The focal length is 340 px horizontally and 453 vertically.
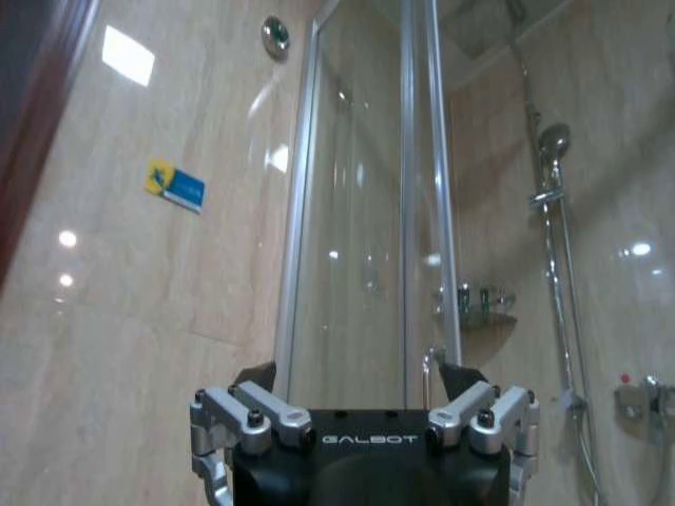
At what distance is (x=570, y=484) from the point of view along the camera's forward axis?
104.6cm

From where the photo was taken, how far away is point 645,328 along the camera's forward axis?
100.7 cm

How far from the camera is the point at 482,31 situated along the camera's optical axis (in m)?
1.231

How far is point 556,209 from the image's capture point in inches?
49.76

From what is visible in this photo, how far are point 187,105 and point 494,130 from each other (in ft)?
4.279

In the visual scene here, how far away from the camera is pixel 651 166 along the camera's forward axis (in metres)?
1.083

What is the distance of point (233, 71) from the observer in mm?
931

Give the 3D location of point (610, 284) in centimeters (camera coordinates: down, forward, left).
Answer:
(6.9, 109.7, -87.2)

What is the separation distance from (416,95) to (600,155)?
906 mm

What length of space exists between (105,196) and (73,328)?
0.210 m

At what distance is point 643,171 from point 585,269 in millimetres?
282

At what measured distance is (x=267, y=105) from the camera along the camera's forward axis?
0.973 meters

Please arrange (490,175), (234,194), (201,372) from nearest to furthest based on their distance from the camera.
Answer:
(201,372) → (234,194) → (490,175)

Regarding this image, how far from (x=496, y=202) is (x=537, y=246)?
23.7 centimetres

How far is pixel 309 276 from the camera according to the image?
3.021 feet

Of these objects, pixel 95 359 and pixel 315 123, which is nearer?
pixel 95 359

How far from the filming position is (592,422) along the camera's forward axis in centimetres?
104.3

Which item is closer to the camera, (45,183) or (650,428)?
(45,183)

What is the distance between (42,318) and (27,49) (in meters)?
0.433

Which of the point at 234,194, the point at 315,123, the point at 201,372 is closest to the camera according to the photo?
the point at 201,372

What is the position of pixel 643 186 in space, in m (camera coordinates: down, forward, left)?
(-0.165, 1.088, -0.970)

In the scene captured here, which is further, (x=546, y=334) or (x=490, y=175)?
(x=490, y=175)

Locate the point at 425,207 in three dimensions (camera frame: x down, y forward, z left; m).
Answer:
(-0.067, 0.628, -0.158)
